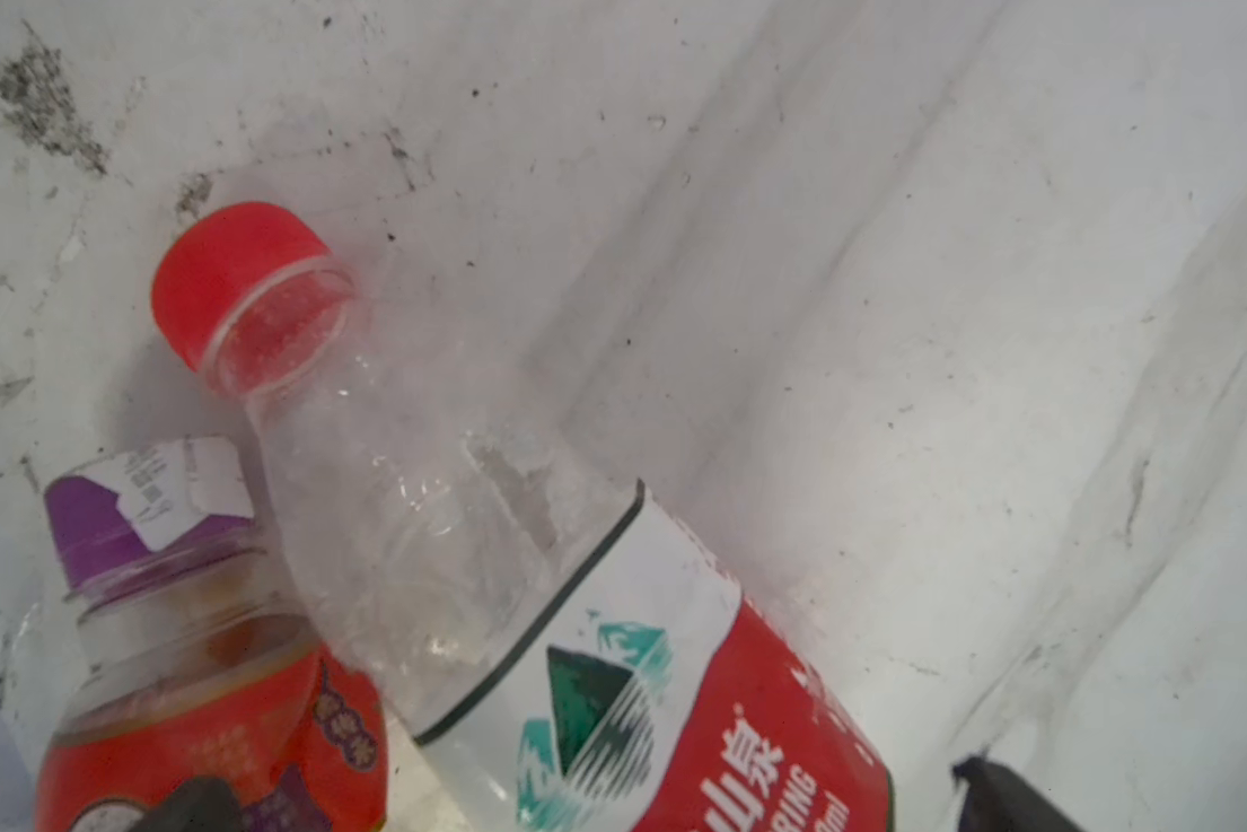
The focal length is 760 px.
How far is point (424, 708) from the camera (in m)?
0.112
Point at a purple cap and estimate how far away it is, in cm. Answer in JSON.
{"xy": [156, 500], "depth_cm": 13.1}
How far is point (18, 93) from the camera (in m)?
0.153
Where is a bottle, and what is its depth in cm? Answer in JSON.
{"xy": [652, 759], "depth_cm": 11.3}
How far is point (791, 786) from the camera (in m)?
0.121
